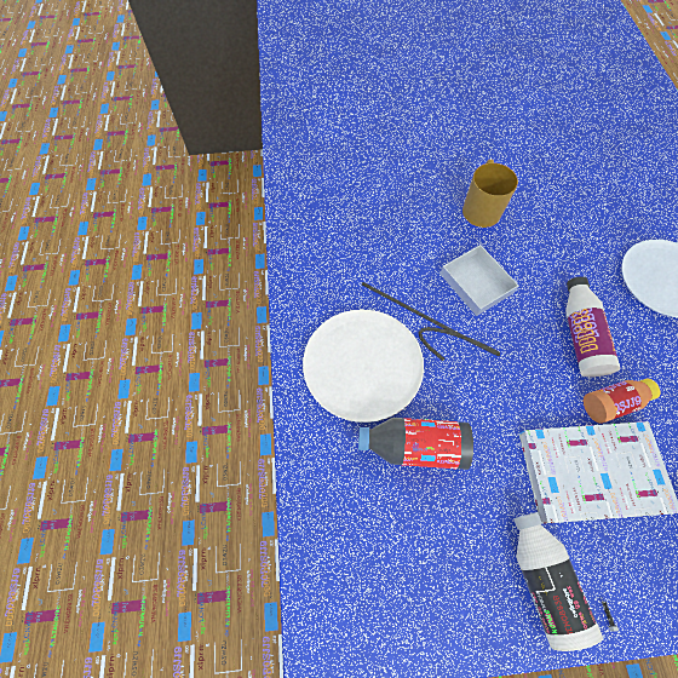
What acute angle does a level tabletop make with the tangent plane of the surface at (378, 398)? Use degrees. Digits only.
0
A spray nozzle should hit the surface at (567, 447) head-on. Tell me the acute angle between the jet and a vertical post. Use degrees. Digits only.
0
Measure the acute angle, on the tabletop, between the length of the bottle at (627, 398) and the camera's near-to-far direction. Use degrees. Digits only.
73
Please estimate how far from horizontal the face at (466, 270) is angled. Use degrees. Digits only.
0
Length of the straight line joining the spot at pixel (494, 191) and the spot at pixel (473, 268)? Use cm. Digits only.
15.6
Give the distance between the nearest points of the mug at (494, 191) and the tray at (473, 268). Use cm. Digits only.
5.6
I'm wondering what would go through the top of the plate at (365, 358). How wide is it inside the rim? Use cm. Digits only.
17.6
